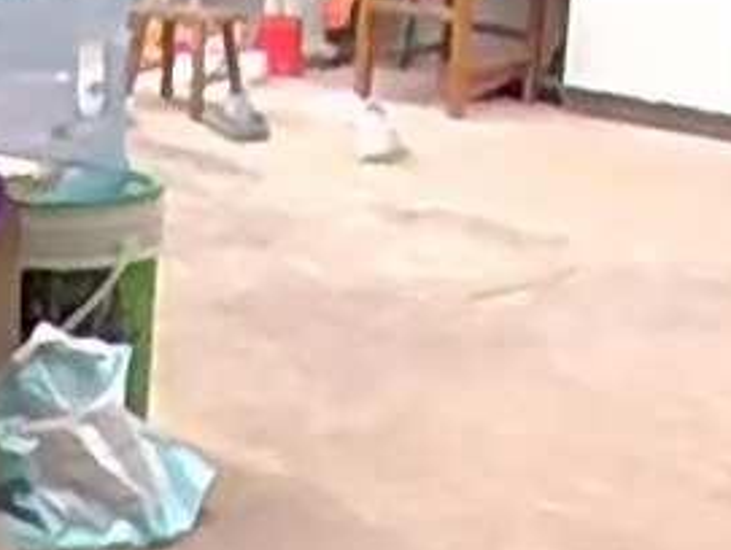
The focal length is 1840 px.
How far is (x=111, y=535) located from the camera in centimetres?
227.3

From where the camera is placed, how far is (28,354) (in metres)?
2.269

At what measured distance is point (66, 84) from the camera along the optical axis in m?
2.352

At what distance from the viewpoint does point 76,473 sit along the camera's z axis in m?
2.243

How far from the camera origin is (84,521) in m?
2.249

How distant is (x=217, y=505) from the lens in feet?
7.572

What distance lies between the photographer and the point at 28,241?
2269 mm
